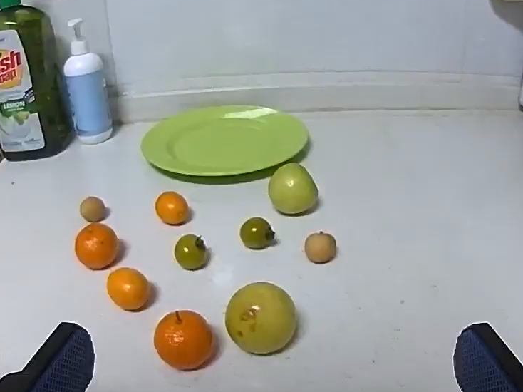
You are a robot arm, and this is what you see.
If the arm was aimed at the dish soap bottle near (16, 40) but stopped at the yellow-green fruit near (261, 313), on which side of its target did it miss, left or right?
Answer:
right
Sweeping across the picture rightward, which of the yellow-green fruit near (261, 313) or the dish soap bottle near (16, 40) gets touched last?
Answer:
the yellow-green fruit
